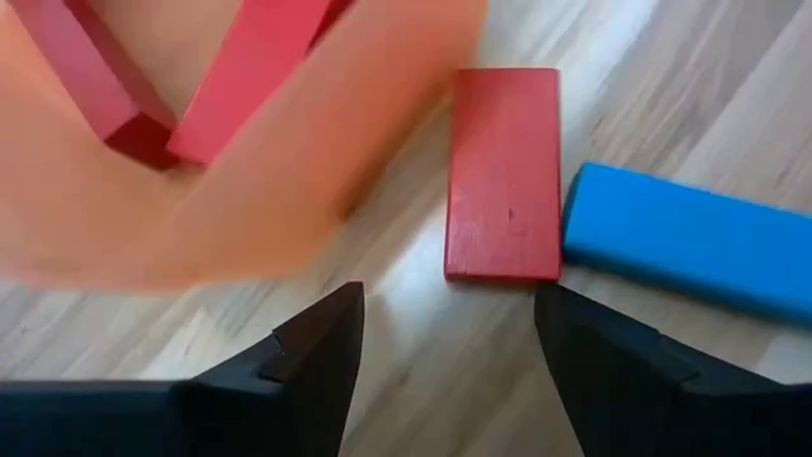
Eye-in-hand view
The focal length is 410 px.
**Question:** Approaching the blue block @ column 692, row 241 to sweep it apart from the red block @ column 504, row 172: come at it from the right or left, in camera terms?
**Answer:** left

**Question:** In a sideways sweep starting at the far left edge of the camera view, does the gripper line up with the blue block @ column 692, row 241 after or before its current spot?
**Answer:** after

